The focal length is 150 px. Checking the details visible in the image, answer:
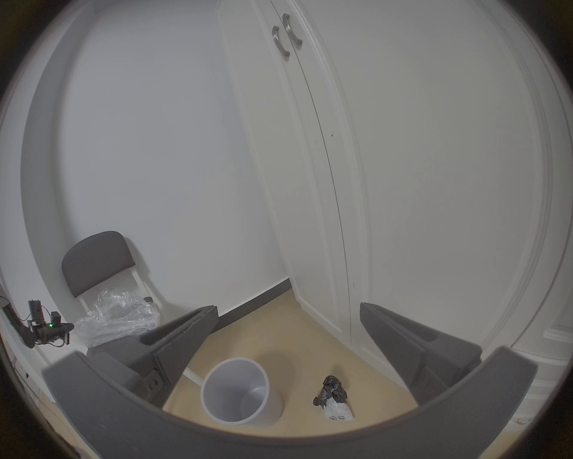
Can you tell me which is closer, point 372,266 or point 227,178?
point 372,266

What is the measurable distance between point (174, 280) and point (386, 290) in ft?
2.957

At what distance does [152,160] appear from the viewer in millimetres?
539

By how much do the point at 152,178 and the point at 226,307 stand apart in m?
0.809

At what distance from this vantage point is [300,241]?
520mm

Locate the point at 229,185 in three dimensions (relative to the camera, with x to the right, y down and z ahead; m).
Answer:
(-0.295, -0.229, 0.757)

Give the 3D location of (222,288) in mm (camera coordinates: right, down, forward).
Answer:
(-369, 339, 817)

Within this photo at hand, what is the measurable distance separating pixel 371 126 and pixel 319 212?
0.747 feet

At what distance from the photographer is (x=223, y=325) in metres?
0.841

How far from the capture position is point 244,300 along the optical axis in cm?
90.1

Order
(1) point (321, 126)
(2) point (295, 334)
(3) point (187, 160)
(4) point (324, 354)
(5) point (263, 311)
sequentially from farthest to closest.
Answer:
1. (5) point (263, 311)
2. (2) point (295, 334)
3. (3) point (187, 160)
4. (4) point (324, 354)
5. (1) point (321, 126)

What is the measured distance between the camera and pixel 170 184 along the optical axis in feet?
1.989

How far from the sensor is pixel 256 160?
0.565 metres

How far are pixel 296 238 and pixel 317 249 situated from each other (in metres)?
0.108

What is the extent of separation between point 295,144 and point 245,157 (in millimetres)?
518

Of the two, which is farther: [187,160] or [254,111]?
[187,160]

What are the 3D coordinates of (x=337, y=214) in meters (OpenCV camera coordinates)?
(0.113, -0.035, 0.331)

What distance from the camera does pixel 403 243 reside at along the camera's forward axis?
22.0cm

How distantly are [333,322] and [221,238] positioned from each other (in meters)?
0.669

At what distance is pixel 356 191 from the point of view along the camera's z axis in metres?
0.266

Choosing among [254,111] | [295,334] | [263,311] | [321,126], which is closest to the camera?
[321,126]

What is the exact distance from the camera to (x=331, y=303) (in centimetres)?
50.6

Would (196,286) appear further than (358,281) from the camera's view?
Yes
